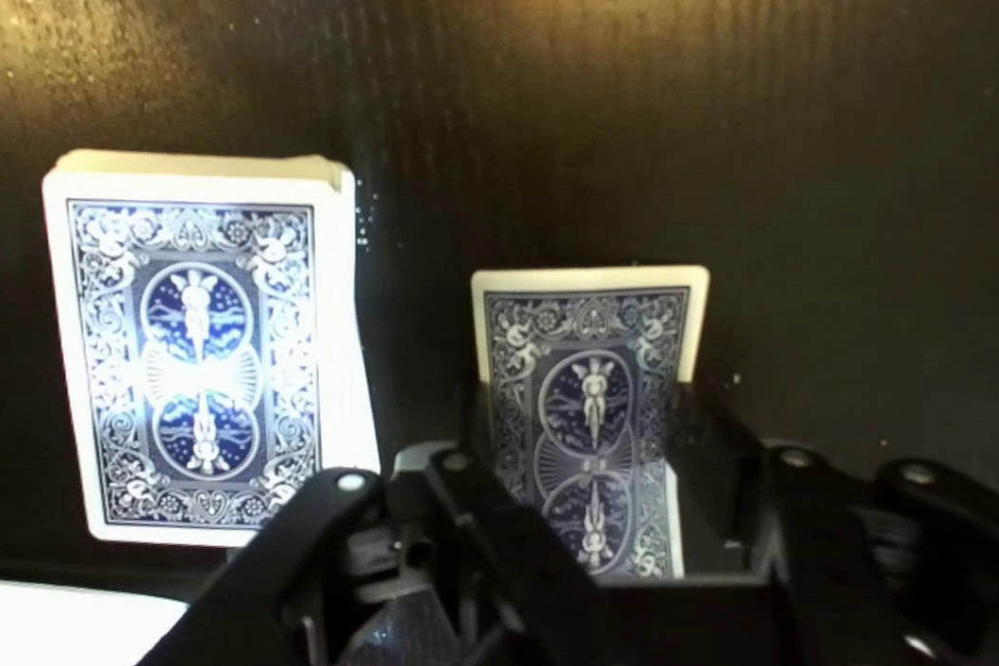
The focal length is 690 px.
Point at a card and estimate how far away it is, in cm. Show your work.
Position in the image: (201, 243)
Edges: (63, 357), (355, 331)
Span in the image = √((355 − 63)² + (357 − 331)²) = 293 px
Physical span ≈ 6.8 cm
Distance = focal length × physical span ÷ span in the image = 690 × 6.8 ÷ 293 = 16.0 cm
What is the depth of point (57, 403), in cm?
17.5
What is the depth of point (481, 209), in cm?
16.0
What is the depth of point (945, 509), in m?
0.108
